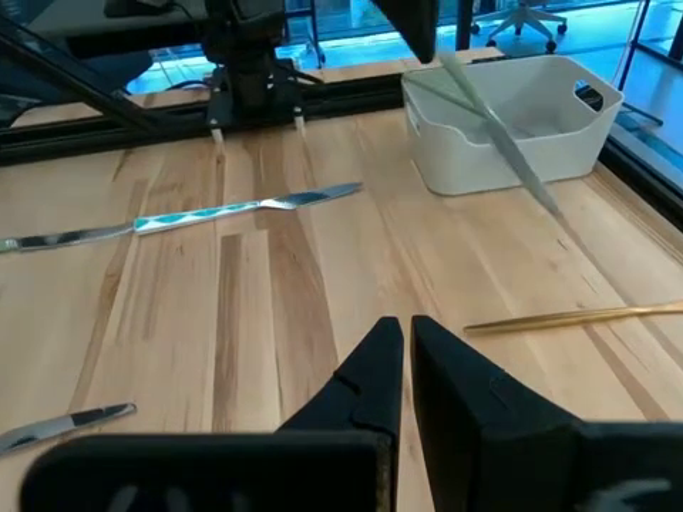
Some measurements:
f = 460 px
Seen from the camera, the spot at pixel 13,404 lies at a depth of thirty-three centimetres.
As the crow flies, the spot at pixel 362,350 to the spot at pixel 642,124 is two hundred seventy-seven centimetres.
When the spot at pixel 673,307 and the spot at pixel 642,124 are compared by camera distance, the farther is the spot at pixel 642,124.
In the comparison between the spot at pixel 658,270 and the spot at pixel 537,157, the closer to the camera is the spot at pixel 658,270.
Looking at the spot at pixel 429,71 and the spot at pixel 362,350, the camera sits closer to the spot at pixel 362,350.
